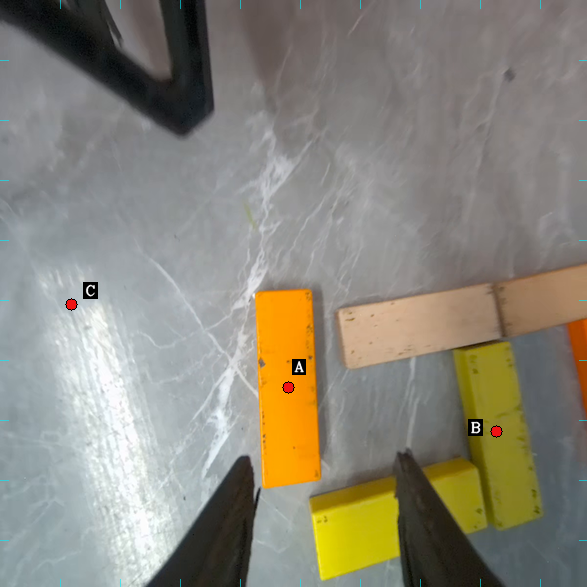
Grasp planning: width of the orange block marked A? 2.9 cm
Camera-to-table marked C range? 16.2 cm
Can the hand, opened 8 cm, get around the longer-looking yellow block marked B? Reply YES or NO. YES
